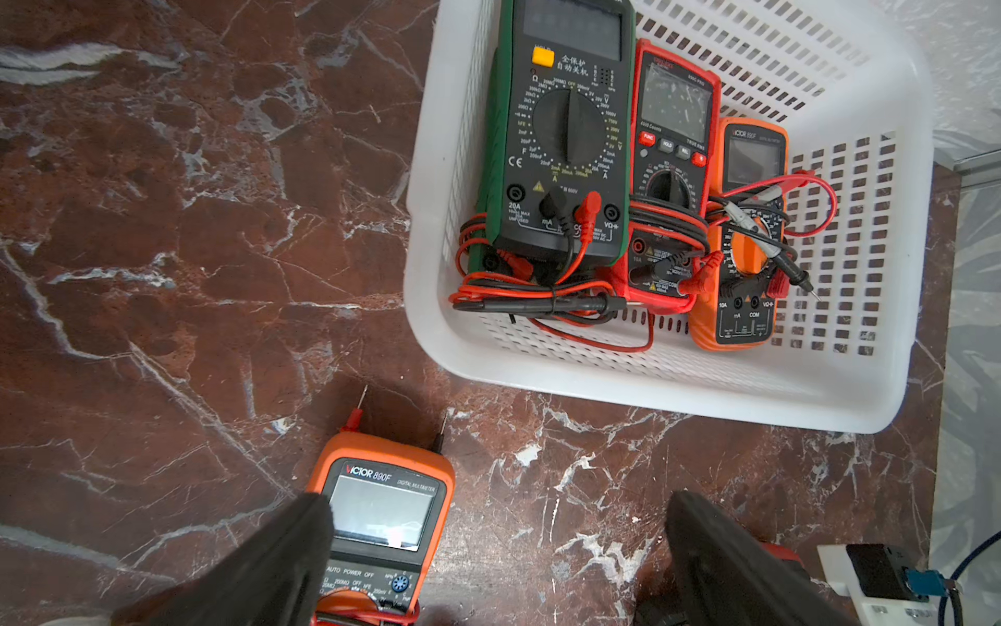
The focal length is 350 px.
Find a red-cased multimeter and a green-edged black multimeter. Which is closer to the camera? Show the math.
Red-cased multimeter: at (675, 92), depth: about 25.0 cm
Green-edged black multimeter: at (561, 74), depth: about 20.6 cm
Compare the depths: 20.6 < 25.0
Closer: green-edged black multimeter
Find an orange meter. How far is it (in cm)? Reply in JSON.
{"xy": [387, 483], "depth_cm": 20.2}
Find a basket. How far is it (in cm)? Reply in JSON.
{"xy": [818, 68], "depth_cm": 26.3}
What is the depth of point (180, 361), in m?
0.208
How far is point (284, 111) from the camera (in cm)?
22.5
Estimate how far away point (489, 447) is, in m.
0.265
